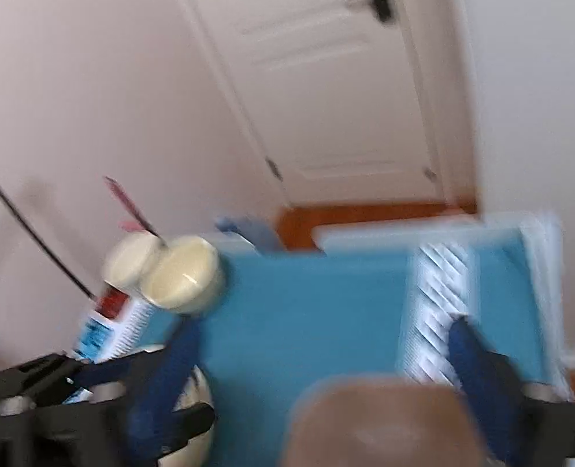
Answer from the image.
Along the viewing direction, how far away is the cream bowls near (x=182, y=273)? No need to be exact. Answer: 56 cm
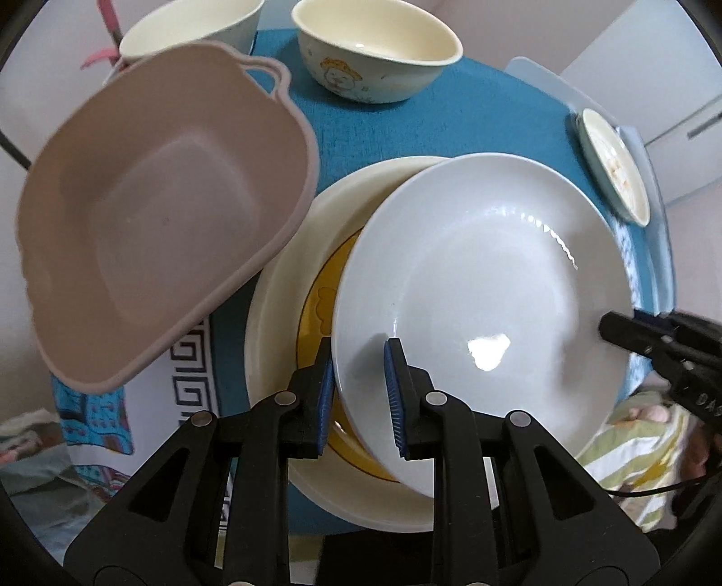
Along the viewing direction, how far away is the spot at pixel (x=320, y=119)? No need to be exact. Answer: 21 cm
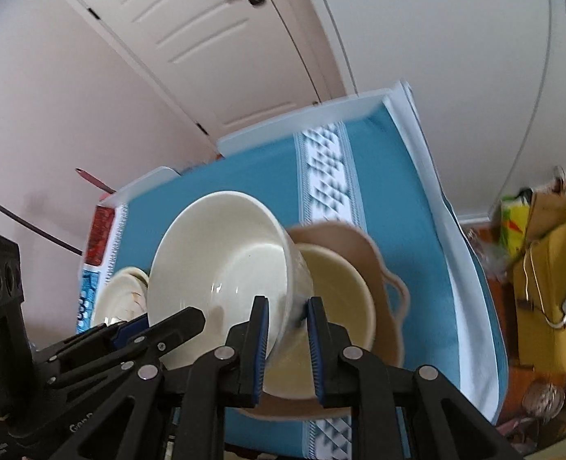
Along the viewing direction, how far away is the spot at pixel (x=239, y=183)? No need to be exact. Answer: 37 cm
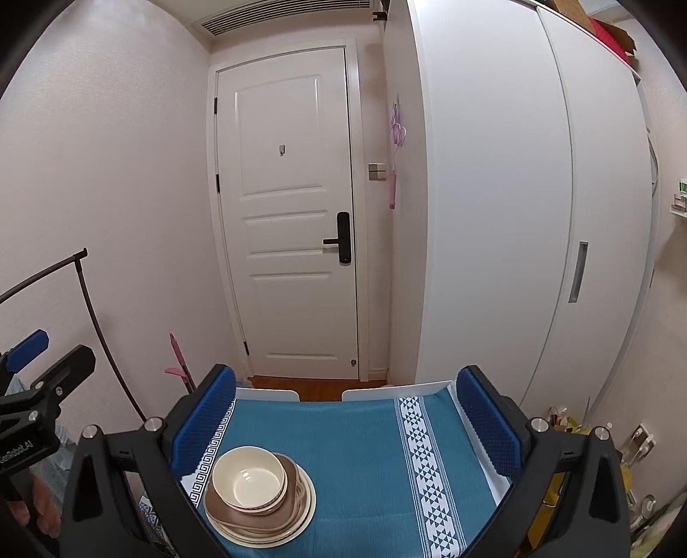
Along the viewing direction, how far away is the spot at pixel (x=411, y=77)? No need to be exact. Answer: 48 cm
